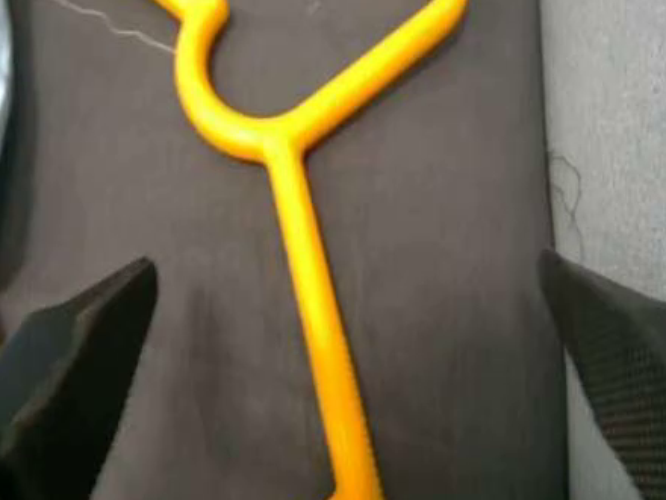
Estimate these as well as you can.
(1) distance from camera to the spot at pixel 133,276? Measure in m. Round it. Return JSON.
Solution: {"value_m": 0.11}
(2) Estimate the camera's range to the spot at pixel 149,305. Measure in m. Round it. Return JSON.
Solution: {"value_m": 0.12}
(3) Which one is closer up, the spot at pixel 491,55 or the spot at pixel 262,226? Return JSON.
Solution: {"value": "spot at pixel 262,226"}
(4) Of the spot at pixel 498,168 and the spot at pixel 212,373, which is a longer way from the camera? Return JSON.
Solution: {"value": "spot at pixel 498,168"}
(5) Can you tell how far the spot at pixel 295,159 is from the camera? Measure in m. Round it. Return JSON.
Solution: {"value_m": 0.16}
